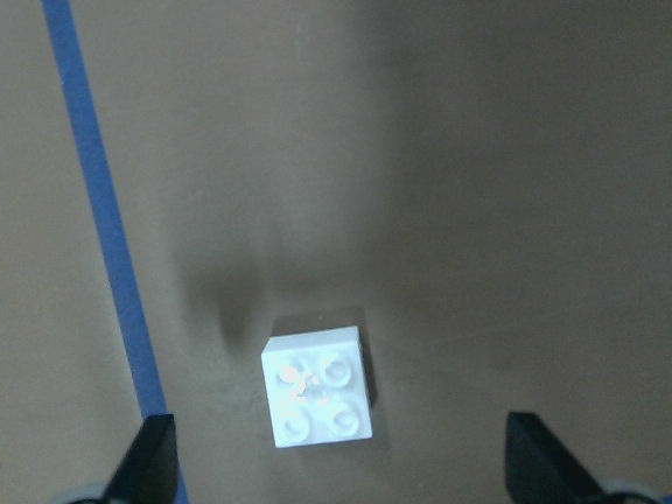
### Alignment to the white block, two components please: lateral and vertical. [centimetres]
left by 0.8 cm / up by 0.5 cm

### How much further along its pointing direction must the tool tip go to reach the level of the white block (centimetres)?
about 1.6 cm

